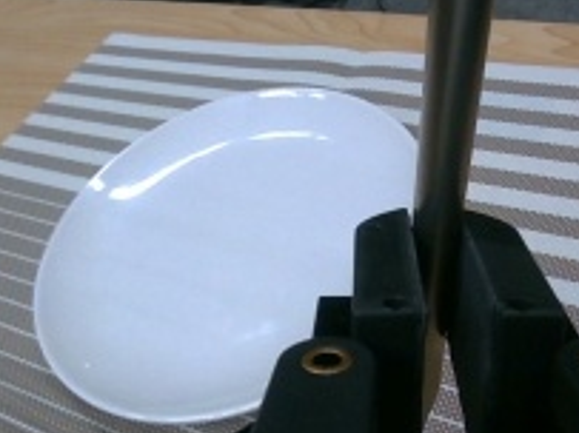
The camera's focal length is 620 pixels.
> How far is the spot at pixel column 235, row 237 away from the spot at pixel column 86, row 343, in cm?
8.4 centimeters.
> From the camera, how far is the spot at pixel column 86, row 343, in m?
0.292 meters.
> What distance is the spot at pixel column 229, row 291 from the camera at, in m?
0.295 meters.
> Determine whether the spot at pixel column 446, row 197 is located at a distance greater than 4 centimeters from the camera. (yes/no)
Yes.
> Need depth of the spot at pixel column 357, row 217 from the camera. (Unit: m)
0.299 meters.
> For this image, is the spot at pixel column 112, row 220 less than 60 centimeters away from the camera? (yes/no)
Yes.
